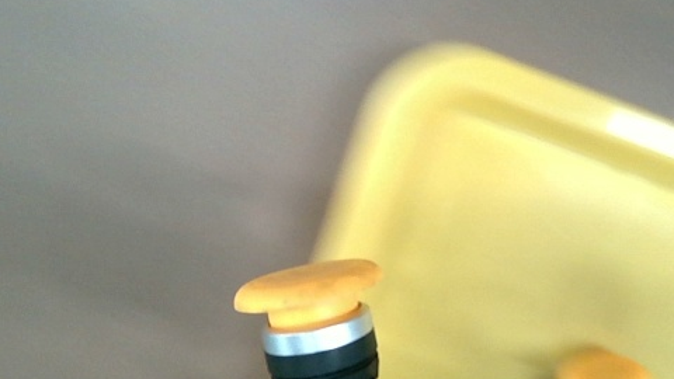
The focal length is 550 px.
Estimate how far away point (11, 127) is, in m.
0.234
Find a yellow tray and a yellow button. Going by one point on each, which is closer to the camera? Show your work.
Yellow tray: at (539, 219), depth ~ 25.2 cm
Yellow button: at (312, 296), depth ~ 13.5 cm
Comparison: 13.5 < 25.2
Answer: yellow button
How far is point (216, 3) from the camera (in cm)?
22.4
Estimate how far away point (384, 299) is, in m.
0.259
